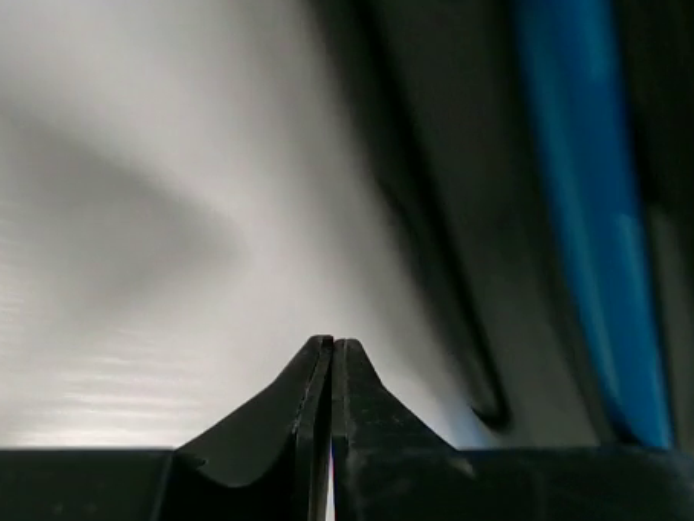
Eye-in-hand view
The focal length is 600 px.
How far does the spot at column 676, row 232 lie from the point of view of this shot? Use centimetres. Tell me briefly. The camera sees the spot at column 676, row 232 at a depth of 15.7 centimetres.
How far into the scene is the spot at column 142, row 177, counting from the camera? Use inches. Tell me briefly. The depth of the spot at column 142, row 177 is 6.5 inches.
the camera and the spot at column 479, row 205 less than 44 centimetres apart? yes
